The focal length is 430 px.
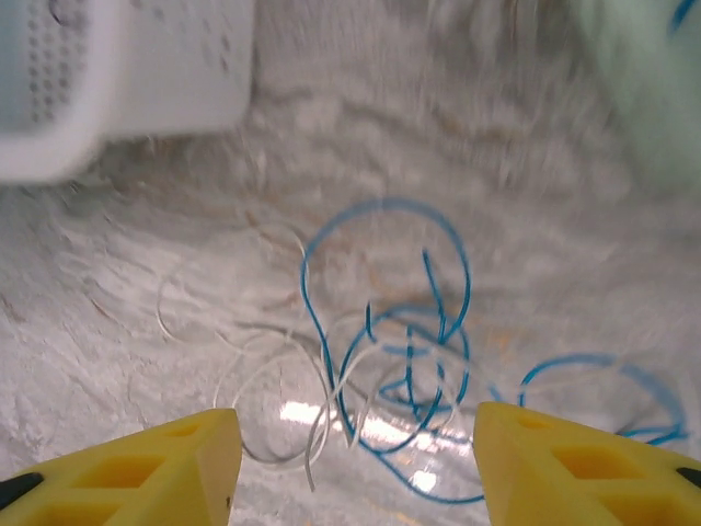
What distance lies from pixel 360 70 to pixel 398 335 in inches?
4.64

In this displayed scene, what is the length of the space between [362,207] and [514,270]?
0.07 metres

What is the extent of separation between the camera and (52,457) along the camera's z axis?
29.8 cm

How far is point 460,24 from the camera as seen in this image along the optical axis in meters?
0.17

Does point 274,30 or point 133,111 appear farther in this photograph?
point 274,30

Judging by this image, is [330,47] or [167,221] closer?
[330,47]

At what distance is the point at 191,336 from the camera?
238mm

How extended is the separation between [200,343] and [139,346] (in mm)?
49

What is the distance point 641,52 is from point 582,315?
9.3 cm

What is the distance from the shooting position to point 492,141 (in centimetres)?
16.7

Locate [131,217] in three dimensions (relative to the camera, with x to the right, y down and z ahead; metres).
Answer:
(-0.130, -0.027, 0.252)

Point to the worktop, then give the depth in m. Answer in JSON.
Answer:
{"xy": [165, 220], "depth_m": 0.241}

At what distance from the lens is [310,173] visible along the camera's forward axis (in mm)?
201

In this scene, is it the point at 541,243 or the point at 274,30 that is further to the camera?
the point at 274,30

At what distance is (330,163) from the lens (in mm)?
197

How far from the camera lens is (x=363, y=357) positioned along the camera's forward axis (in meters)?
0.20

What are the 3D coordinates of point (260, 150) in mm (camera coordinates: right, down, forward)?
(-46, -56, 212)

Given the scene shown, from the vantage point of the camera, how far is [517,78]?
162 millimetres
